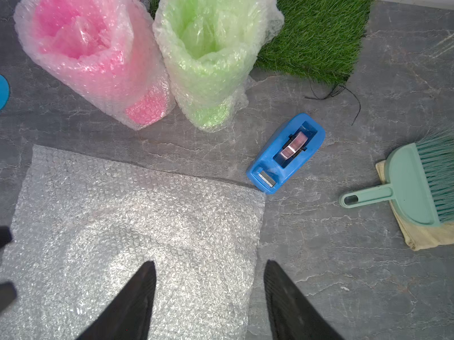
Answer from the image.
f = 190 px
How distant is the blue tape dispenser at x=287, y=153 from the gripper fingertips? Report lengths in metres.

0.215 m

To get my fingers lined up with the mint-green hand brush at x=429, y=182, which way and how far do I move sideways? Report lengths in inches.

right: 13.3 in

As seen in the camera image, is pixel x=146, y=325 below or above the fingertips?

below

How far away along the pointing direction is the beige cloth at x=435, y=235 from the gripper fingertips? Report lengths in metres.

0.153 m

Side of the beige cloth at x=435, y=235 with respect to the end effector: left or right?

right

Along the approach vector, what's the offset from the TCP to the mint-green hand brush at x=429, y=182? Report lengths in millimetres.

191 mm

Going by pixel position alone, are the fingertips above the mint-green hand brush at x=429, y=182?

no

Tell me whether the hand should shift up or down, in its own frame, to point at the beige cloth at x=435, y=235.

down

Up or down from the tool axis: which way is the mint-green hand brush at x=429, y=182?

down

